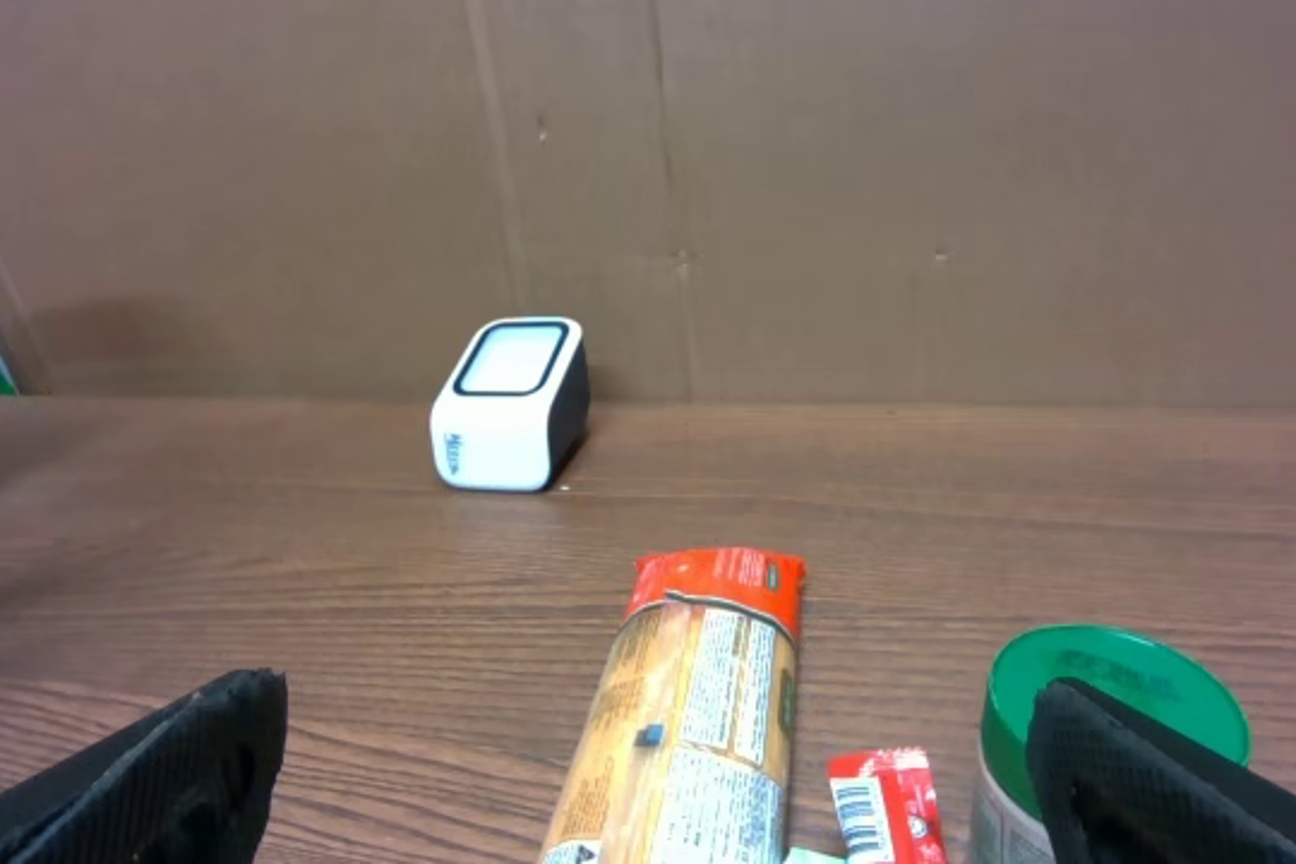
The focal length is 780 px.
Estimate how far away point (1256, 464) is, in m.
0.48
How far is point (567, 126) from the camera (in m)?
0.59
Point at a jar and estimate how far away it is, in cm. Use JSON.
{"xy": [1165, 690], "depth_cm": 22.1}
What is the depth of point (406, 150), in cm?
63.4
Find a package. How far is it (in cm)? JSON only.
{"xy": [704, 706], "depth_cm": 29.6}
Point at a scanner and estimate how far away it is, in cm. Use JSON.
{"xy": [510, 402], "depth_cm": 53.0}
